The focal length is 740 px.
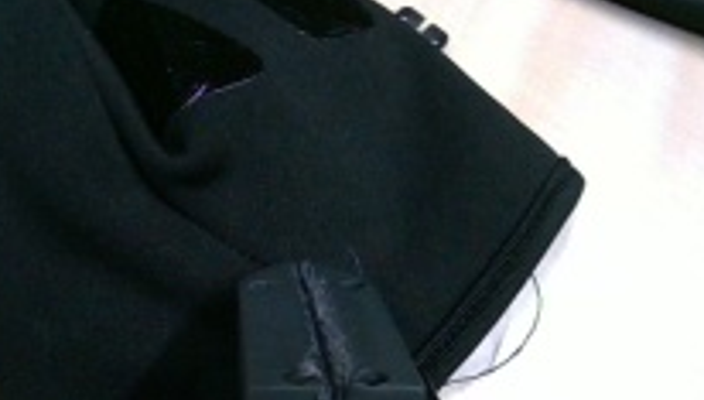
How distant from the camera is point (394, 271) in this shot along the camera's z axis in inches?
4.48

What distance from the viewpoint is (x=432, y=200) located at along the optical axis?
0.405ft

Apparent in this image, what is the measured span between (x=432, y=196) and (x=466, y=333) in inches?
0.97

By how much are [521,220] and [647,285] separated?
3.7cm

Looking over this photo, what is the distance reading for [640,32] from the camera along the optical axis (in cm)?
17.7

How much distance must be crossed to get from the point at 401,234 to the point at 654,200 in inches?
2.47

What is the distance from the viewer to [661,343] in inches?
5.51

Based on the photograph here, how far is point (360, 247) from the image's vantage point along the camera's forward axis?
115 millimetres

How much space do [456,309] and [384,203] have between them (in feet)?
0.07

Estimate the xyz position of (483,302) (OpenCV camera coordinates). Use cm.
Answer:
(1.9, 1.5, 11.3)

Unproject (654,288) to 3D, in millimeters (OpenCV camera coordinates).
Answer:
(55, 17, 145)

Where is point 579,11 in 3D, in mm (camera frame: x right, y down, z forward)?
(48, -40, 175)

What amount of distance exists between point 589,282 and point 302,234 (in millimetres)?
58

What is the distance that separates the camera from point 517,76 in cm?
16.0

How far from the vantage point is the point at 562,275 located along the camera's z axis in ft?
0.45

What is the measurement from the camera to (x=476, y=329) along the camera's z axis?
0.363ft

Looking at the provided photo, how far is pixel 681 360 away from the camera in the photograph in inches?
5.49

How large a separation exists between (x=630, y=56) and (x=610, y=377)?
0.07 meters
